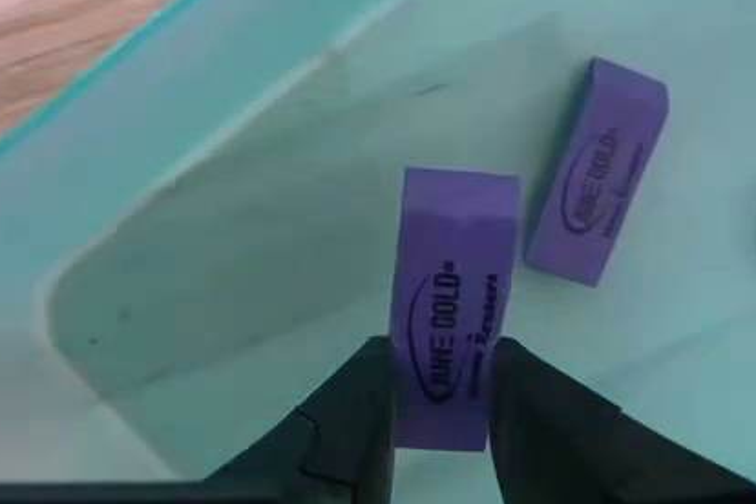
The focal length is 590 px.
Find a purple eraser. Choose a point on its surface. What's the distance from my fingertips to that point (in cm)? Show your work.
Where the fingertips would meet: pixel (439, 361), depth ≈ 11.0 cm
Purple eraser: pixel (453, 271), depth ≈ 9.3 cm
Forward = object depth − fingertip depth = 9.3 − 11.0 = -1.7 cm
Right of the fingertips ≈ 0.1 cm
Down from the fingertips ≈ -1.7 cm
Distance = √(forward² + right² + down²) = √((-1.7)² + 0.1² + (-1.7)²) = 2.4 cm
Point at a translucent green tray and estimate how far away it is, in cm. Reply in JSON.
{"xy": [252, 234], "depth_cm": 13.7}
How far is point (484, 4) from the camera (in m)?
0.132
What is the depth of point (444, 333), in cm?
9.6
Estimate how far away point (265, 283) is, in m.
0.140
